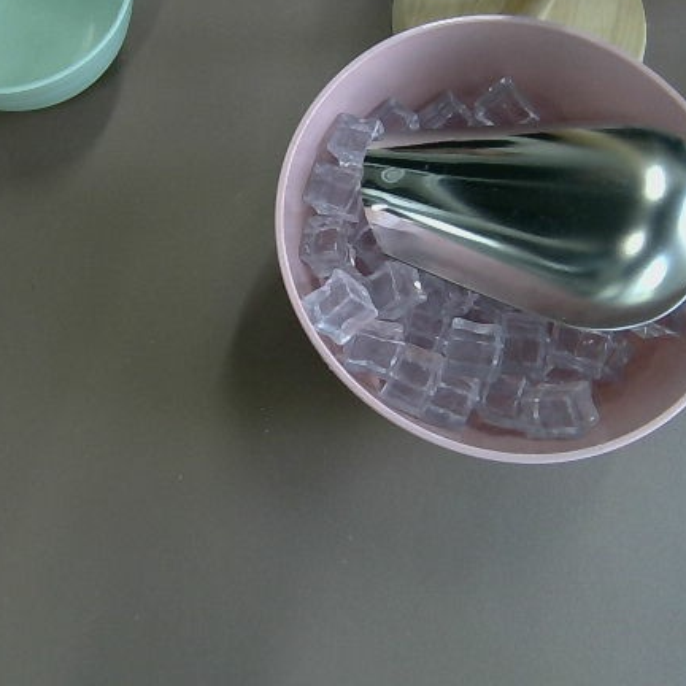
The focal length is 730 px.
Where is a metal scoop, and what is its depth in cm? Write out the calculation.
Position in the image: (588, 226)
Opposite edges: (577, 127), (577, 324)
Apparent size = 324 - 127 = 197 px
Actual size ~ 8.2 cm
Distance from the camera = focal length * actual size / apparent size = 730 * 8.2 / 197 = 30.4 cm
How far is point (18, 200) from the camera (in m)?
0.41
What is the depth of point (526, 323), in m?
0.33
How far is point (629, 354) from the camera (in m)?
0.34
